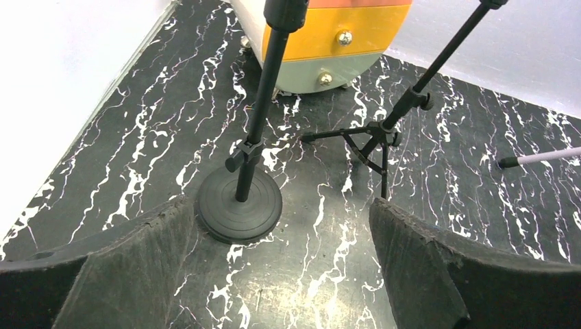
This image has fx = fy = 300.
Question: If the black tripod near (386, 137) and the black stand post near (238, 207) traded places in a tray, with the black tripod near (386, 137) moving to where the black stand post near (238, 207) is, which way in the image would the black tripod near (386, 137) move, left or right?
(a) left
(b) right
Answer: (a) left

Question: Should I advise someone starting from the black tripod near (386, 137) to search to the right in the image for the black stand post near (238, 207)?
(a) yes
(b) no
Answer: (b) no

